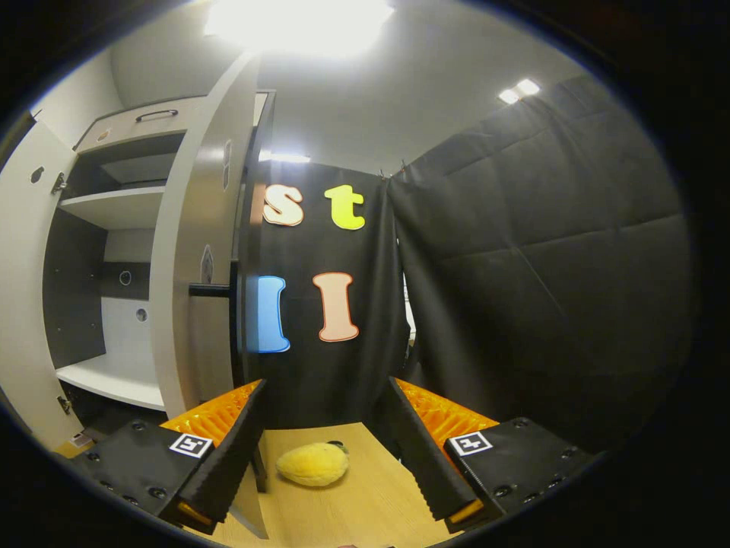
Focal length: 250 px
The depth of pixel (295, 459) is 24.5 cm.
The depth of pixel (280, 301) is 46.7 cm.
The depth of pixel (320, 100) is 71.0 cm.
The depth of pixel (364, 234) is 62.8 cm.
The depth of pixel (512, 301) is 37.2 cm.
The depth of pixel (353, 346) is 53.2 cm.
